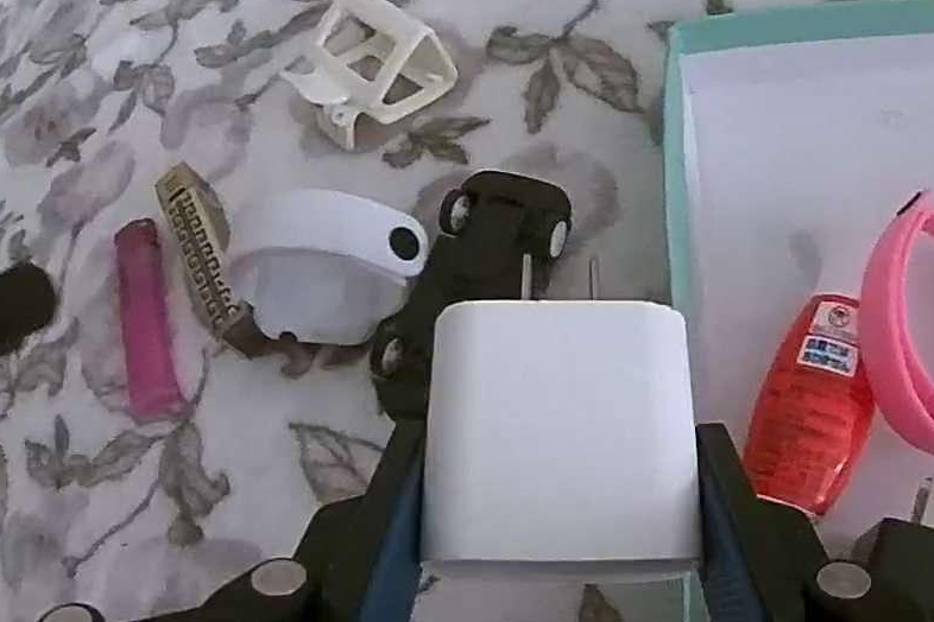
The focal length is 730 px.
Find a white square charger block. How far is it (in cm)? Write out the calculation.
Pixel: (561, 421)
Edges: (427, 439), (693, 439)
Apparent size = 693 - 427 = 266 px
Real size ≈ 3.9 cm
Depth = focal length · real size / apparent size = 730 · 3.9 / 266 = 10.7 cm
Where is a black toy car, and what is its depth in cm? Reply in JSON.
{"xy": [502, 223], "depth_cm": 19.2}
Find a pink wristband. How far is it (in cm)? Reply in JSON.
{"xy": [917, 411], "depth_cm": 13.8}
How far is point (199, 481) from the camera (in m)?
0.206
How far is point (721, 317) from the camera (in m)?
0.189
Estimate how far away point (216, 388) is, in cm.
22.1
